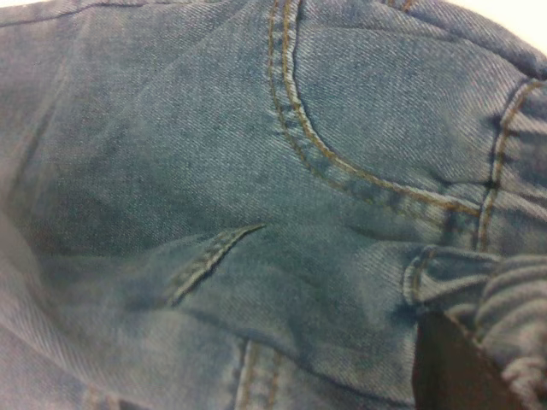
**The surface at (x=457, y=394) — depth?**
3.5 in

